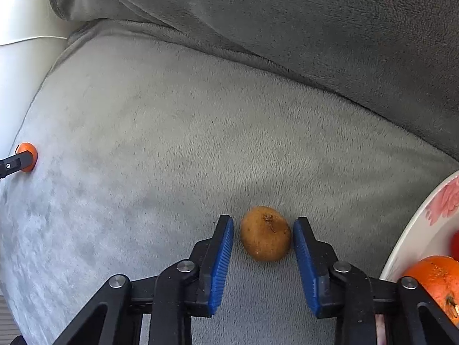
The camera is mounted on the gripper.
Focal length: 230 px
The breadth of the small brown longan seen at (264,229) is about 0.025 metres.
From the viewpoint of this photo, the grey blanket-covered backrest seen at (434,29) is 0.062 metres away.
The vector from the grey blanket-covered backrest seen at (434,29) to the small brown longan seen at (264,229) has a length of 0.121 metres.
